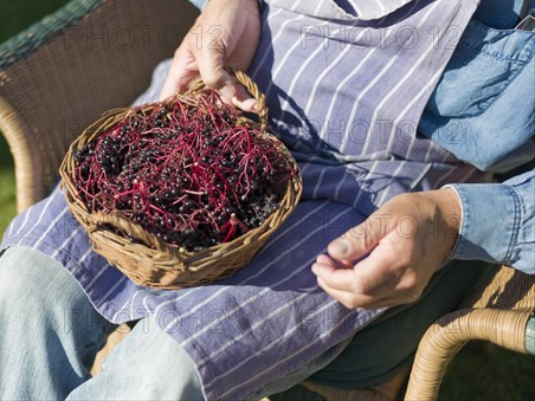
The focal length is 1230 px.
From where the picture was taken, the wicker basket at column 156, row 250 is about 1.41 m away.
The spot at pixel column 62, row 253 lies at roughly 1.58 m from the camera.
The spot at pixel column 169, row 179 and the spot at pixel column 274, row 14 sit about 0.39 m from each other.
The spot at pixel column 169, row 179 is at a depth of 1.47 m.
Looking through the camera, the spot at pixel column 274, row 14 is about 1.75 m away.
